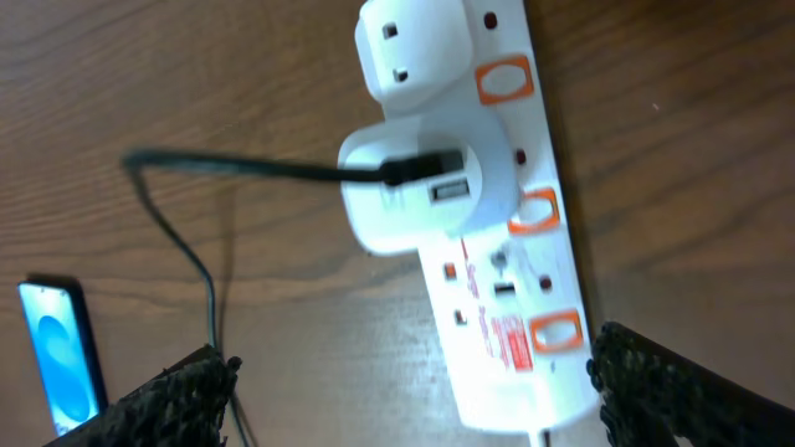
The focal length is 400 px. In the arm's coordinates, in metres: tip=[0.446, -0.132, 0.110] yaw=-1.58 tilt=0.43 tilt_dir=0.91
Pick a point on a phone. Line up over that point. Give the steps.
Phone: pixel (51, 293)
Going straight down, the gripper lands at: (464, 266)
Offset right in the picture ≈ -0.342 m
Offset up in the picture ≈ -0.068 m
Picture right, in the arm's axes = (cos(yaw), sin(yaw)) = (cos(-1.58), sin(-1.58)) = (-0.009, -1.000)
Picture up, in the arm's axes = (-sin(yaw), cos(yaw)) = (1.000, -0.009)
Move = offset right × picture right + offset up × picture up = -0.342 × (-0.009, -1.000) + (-0.068) × (1.000, -0.009) = (-0.065, 0.343) m
Target = tip + move = (0.446, -0.132) + (-0.065, 0.343) = (0.381, 0.211) m
Length of the move = √((-0.065)² + 0.343²) = 0.349 m
Already lined up (within 0.02 m)? 0.349 ≥ 0.02, so no
